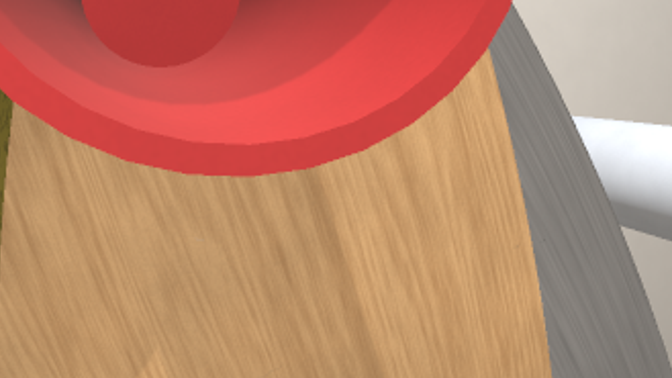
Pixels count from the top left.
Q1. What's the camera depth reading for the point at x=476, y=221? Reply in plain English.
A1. The camera sees the point at x=476, y=221 at a depth of 0.193 metres.

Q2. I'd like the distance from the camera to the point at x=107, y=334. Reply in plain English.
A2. Relative to the camera, the point at x=107, y=334 sits at a depth of 0.159 metres.

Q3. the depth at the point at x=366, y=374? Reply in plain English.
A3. The range from the camera to the point at x=366, y=374 is 0.188 metres.

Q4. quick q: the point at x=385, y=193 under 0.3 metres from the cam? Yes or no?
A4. Yes

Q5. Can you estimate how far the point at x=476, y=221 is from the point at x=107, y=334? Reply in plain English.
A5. The Euclidean distance from the point at x=107, y=334 to the point at x=476, y=221 measures 0.114 metres.

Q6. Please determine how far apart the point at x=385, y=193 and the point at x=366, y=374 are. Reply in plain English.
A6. A string stretched from the point at x=385, y=193 to the point at x=366, y=374 would measure 0.057 metres.

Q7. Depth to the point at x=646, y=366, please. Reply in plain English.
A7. The picture puts the point at x=646, y=366 at a depth of 0.237 metres.

